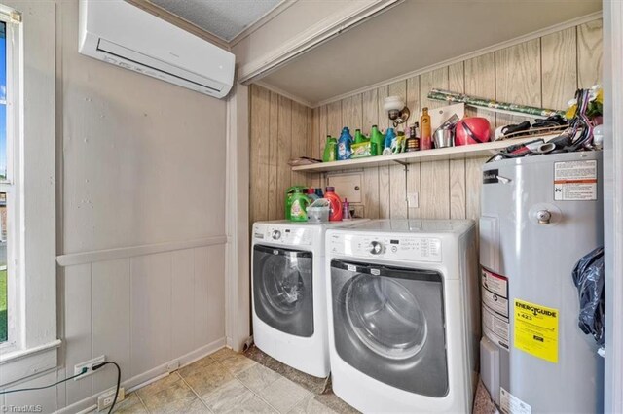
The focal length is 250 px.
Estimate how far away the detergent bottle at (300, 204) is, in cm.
195.7
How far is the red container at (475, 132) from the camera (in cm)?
156.2
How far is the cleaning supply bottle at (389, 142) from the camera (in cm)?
195.9
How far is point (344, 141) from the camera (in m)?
2.17
